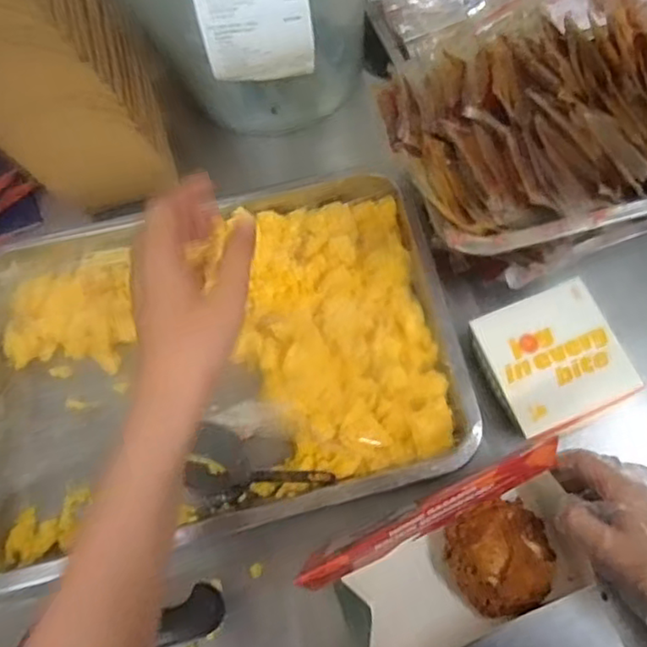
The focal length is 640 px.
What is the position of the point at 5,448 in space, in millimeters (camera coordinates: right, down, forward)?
(-240, 95, 558)

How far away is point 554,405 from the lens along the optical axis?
496mm

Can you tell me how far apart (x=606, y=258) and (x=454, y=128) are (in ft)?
0.812

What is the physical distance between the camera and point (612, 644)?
0.484m

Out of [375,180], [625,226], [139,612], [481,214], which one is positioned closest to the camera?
[139,612]

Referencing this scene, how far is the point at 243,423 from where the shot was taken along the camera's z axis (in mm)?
529

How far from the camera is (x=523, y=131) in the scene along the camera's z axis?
1.563 ft

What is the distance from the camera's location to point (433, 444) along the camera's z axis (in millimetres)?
508

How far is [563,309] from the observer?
523 millimetres

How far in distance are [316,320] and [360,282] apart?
0.055m

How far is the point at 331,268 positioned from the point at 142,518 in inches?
11.90

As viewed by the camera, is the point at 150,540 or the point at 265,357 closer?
the point at 150,540

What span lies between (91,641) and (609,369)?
15.52 inches

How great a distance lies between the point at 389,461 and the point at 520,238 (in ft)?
0.670

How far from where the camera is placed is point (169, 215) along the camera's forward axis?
0.394 metres

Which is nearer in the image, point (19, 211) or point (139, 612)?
point (139, 612)

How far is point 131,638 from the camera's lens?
352 mm

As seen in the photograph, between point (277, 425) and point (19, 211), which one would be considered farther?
point (19, 211)

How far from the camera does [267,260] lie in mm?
607

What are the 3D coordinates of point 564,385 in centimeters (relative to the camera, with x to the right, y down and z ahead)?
(19.9, 5.0, 49.9)

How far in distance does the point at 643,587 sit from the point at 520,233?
263mm

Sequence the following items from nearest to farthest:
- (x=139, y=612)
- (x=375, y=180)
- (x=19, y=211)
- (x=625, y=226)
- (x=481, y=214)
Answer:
1. (x=139, y=612)
2. (x=481, y=214)
3. (x=625, y=226)
4. (x=375, y=180)
5. (x=19, y=211)

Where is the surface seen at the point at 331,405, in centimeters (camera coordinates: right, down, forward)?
(1.1, 6.8, 55.4)
